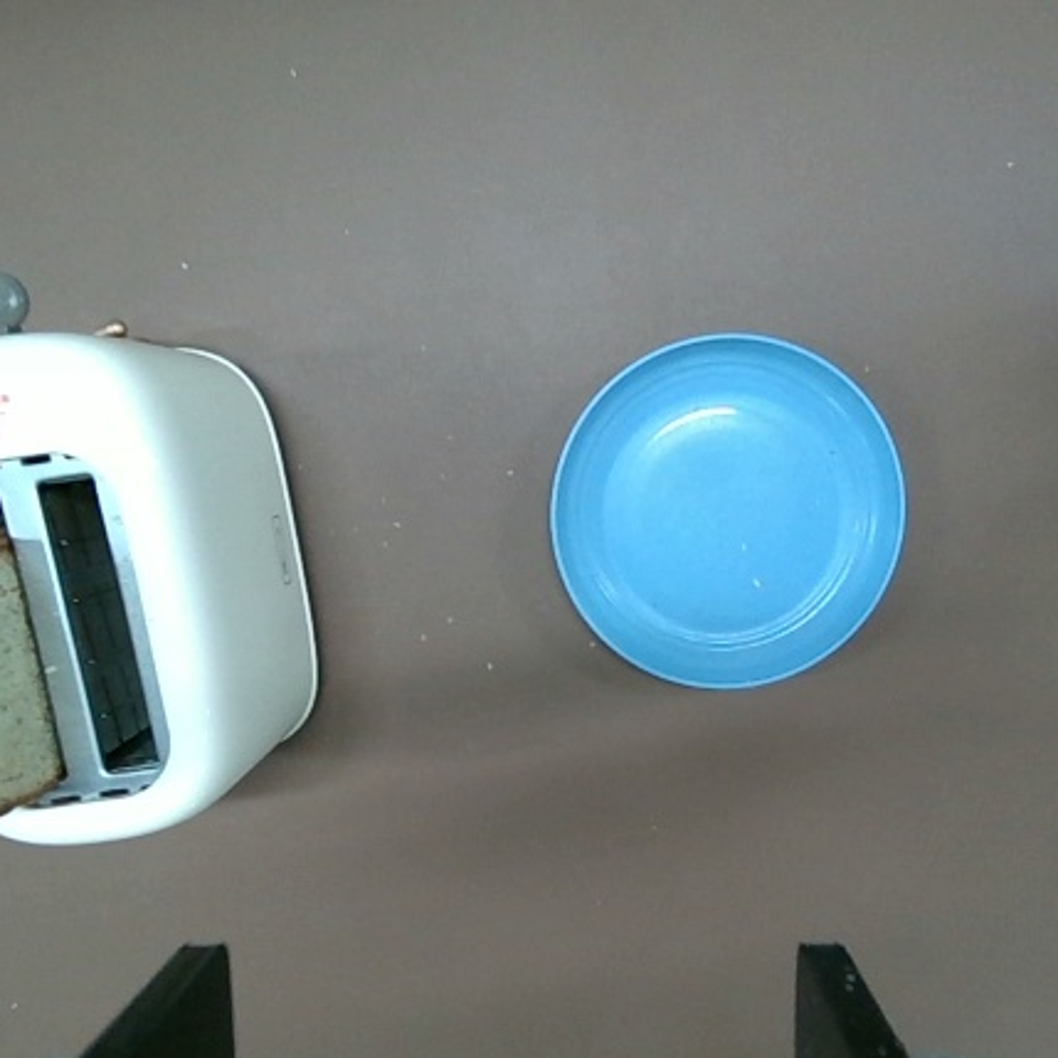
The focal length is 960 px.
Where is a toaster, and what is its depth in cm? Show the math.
Pixel: (122, 457)
Edges: (42, 334), (157, 829)
Size in the image = sqrt((157 - 42)^2 + (829 - 334)^2) = 508 px
Physical size: about 21.5 cm
Depth = focal length * physical size / size in the image = 960 * 21.5 / 508 = 40.6 cm
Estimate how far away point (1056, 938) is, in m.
0.604
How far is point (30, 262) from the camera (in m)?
0.534
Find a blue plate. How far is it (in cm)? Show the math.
Pixel: (731, 479)
Edges: (551, 511), (903, 511)
Size in the image = 903 - 551 = 352 px
Physical size: about 20.0 cm
Depth = focal length * physical size / size in the image = 960 * 20.0 / 352 = 54.5 cm
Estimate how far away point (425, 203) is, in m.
0.529
